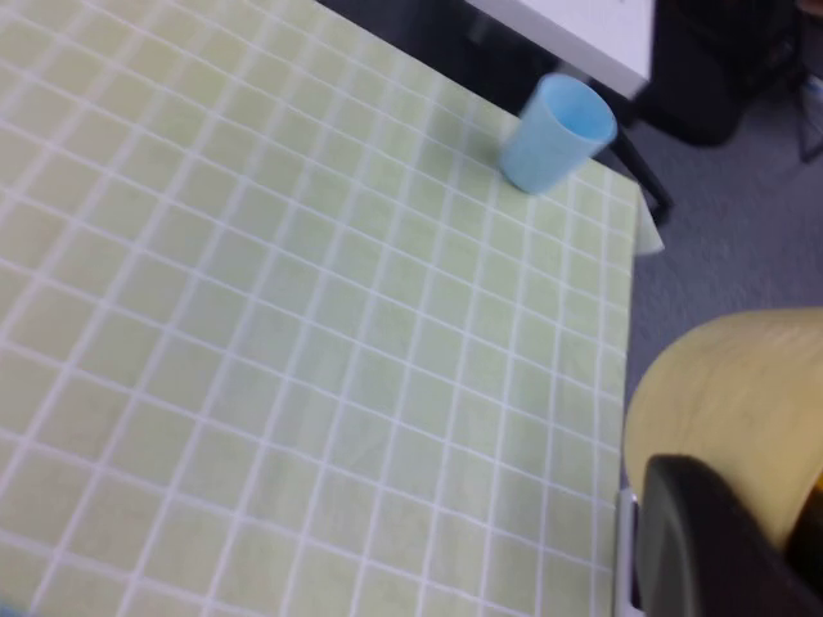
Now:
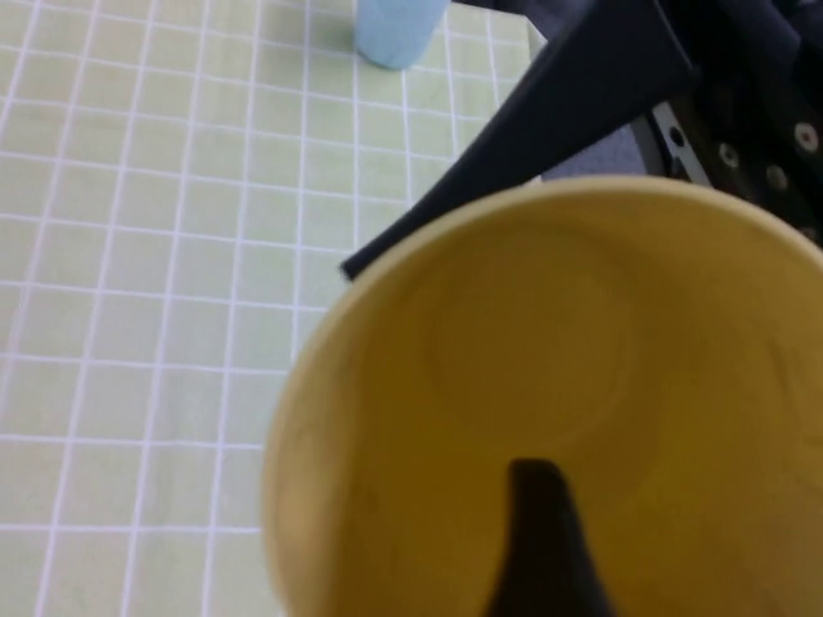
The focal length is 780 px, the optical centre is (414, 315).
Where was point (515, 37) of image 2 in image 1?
[626, 198]
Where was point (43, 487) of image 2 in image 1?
[174, 447]
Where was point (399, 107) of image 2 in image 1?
[523, 224]
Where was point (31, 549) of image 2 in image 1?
[153, 497]
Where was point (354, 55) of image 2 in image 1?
[496, 171]
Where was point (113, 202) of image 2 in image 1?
[281, 227]
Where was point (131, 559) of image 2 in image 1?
[233, 534]
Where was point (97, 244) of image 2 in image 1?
[261, 258]
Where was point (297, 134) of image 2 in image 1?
[438, 220]
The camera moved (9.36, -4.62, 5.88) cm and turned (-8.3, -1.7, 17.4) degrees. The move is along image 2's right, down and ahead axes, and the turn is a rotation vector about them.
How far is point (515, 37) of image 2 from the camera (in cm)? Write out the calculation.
Same point in image 1: (626, 198)
Lens distortion: small
Corrected for the turn = (626, 198) rotated by (8.3, 1.7, -17.4) degrees = (595, 14)
Shift in x = 595 − 515 = 80 px
Pixels from centre = 595 − 414 = 181 px
Depth = (focal length × move right − pixels from centre × move ahead) / shift = (780 × 9.36 − 181 × 5.88) / 80 = (7300.8 − 1064.28) / 80 = 6236.52 / 80 = 78.0 cm
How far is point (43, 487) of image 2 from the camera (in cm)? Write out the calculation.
Same point in image 1: (174, 447)
Lens distortion: small
Corrected for the turn = (174, 447) rotated by (8.3, 1.7, -17.4) degrees = (235, 394)
Shift in x = 235 − 43 = 192 px
Pixels from centre = 235 − 414 = -179 px
Depth = (focal length × move right − pixels from centre × move ahead) / shift = (780 × 9.36 − (-179) × 5.88) / 192 = (7300.8 − (-1052.52)) / 192 = 8353.32 / 192 = 43.5 cm
